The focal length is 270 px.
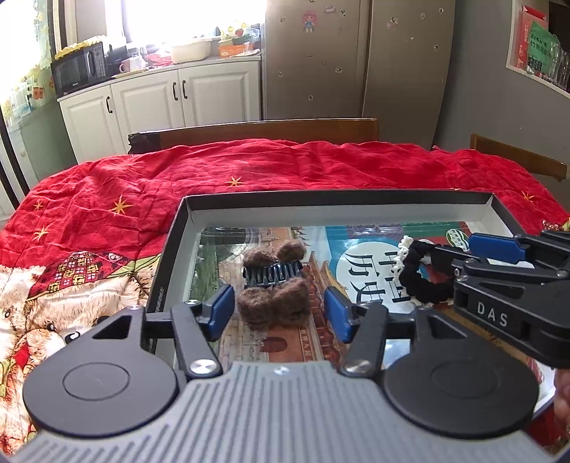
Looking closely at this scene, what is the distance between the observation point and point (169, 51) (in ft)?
3.909

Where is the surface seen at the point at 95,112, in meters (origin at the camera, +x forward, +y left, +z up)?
(1.246, 1.172, 0.714)

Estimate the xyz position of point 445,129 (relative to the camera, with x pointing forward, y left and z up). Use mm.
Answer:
(1183, -891, 531)

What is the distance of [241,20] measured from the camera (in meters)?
1.248

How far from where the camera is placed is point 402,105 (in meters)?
1.090

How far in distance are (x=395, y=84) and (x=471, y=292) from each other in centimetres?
122.5

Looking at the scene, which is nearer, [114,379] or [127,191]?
[114,379]

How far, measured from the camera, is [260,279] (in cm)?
15.7

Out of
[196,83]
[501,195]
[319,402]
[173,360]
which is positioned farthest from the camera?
[196,83]

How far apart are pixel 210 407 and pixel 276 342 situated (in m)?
0.113

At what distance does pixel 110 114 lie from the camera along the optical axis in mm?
1280

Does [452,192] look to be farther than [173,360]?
Yes

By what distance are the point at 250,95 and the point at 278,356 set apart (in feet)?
4.790

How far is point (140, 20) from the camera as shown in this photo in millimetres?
1247

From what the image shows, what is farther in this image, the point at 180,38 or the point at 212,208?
the point at 180,38

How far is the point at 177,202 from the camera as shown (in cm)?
25.8

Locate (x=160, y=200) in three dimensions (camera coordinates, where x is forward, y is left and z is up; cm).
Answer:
(25.7, 12.8, 2.7)

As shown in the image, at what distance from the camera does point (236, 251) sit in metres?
0.205

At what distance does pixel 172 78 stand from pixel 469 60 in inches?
61.70

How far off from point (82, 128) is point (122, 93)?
410 mm

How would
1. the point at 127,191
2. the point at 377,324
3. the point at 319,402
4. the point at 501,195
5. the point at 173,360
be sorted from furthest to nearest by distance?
the point at 501,195 → the point at 127,191 → the point at 173,360 → the point at 377,324 → the point at 319,402

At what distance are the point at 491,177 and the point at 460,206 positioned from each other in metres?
0.189

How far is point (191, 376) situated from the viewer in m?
0.057
